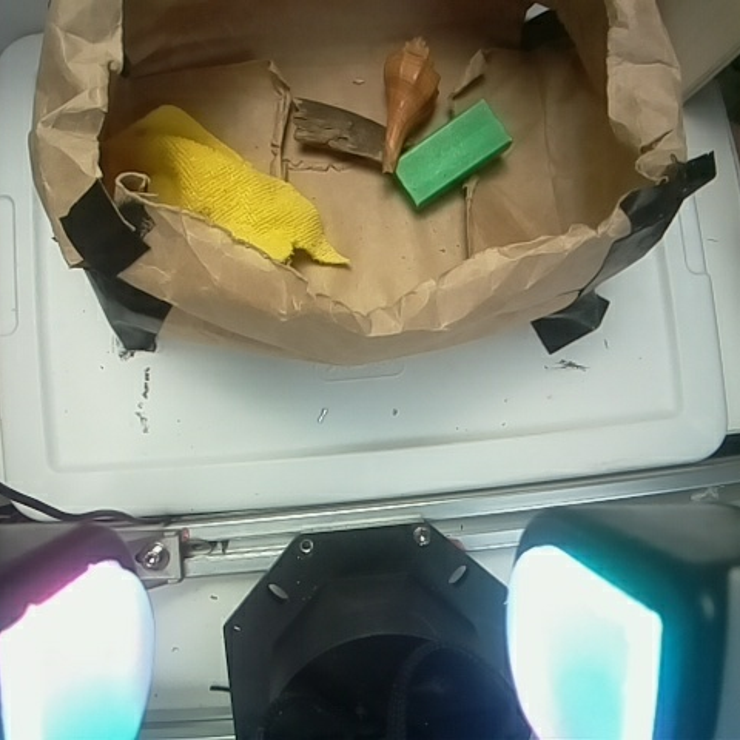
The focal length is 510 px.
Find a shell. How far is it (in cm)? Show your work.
Position in the image: (407, 85)
Edges: (385, 104), (431, 105)
Span in the image = √((431 - 385)² + (105 - 104)²) = 46 px
Real span ≈ 2.5 cm
Distance = focal length × real span / span in the image = 510 × 2.5 / 46 = 27.7 cm
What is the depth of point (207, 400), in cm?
27.8
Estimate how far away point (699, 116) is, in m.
0.283
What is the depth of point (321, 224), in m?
0.275
